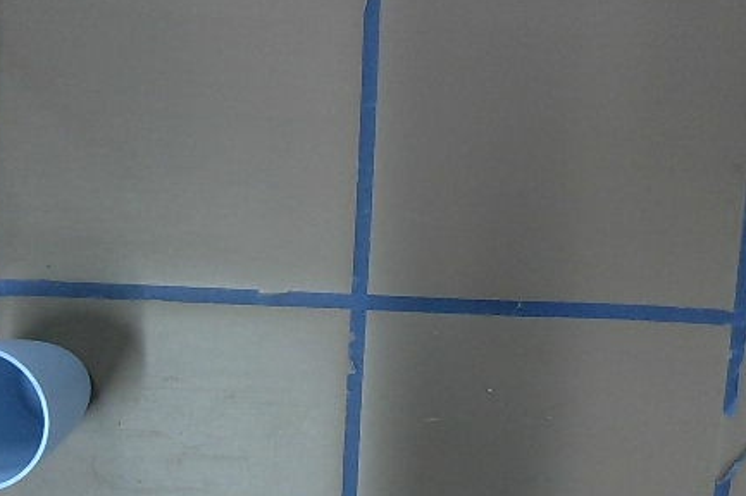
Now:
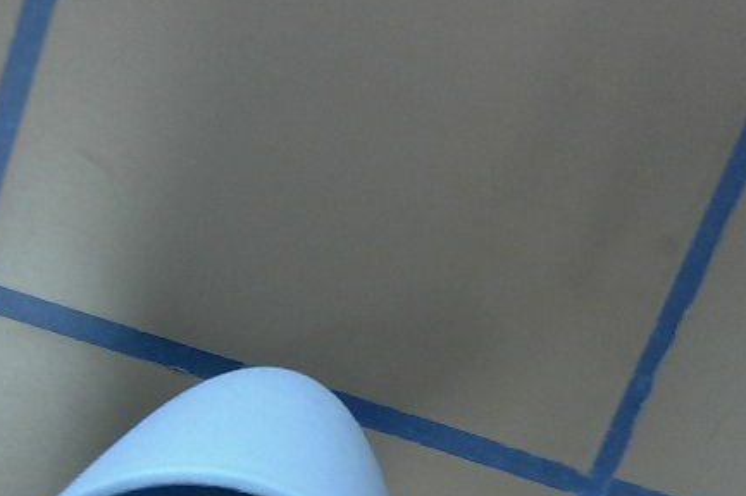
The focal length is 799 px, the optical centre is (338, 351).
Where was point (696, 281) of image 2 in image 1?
out of view
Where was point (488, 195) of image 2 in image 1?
[627, 171]
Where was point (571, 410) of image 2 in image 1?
[711, 276]
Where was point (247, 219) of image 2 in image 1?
[501, 223]
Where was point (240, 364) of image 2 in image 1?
[517, 301]
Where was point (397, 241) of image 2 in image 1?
[584, 211]
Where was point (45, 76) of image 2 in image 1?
[381, 181]
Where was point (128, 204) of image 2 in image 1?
[437, 233]
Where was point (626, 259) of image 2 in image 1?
[716, 182]
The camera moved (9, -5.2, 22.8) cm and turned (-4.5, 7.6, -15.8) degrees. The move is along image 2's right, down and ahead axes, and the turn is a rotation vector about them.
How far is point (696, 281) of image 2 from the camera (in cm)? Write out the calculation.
Same point in image 1: out of view, so can't triangulate
Estimated depth ≈ 28.5 cm
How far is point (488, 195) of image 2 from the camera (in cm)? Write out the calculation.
Same point in image 1: (627, 171)
Lens distortion: small
With the camera's turn undone = (627, 171) rotated by (4.5, -7.6, 15.8) degrees = (562, 183)
Disparity in x = 562 - 488 = 74 px
Pixels from centre = 562 - 338 = 224 px
Depth = (focal length · move right - pixels from centre · move ahead) / disparity = (799 · 9 - 224 · 22.8) / 74 = (7191 - 5107.2) / 74 = 2083.8 / 74 = 28.2 cm
